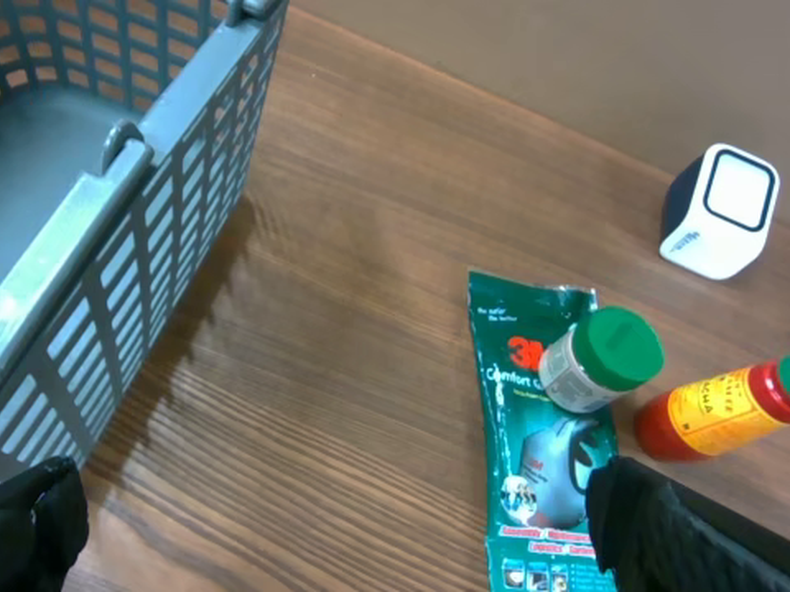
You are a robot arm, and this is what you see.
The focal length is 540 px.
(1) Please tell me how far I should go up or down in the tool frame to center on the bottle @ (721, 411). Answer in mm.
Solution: Down by 187 mm
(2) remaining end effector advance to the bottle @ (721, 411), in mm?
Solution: Around 257 mm
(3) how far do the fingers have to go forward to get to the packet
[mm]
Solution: Around 279 mm
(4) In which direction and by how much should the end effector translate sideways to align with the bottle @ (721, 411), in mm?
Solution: Right by 290 mm
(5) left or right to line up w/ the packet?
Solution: Right
